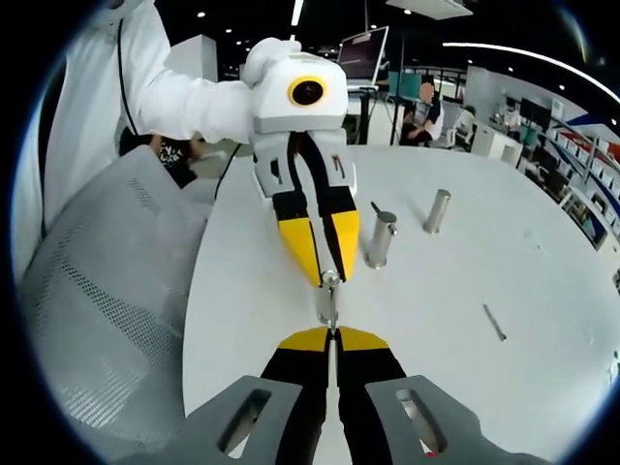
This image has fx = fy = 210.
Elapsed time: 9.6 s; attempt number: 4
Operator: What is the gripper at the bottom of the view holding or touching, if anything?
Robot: A small metal pin
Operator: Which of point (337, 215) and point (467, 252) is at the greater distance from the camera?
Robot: point (467, 252)
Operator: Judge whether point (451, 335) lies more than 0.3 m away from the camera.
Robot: No.
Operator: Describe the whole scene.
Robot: Two grippers with yellow and black fingers meet over a white table, with a small metal piece between their tips. Metal cylinders and a thin rod also sit on the table. Behind it is an open indoor workspace with people, screens and shelves.
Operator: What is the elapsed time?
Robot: 9.6 s
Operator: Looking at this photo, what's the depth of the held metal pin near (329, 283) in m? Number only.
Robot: 0.139
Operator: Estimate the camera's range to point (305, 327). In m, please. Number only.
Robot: 0.172
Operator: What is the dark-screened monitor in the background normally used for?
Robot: Displaying images from a computer
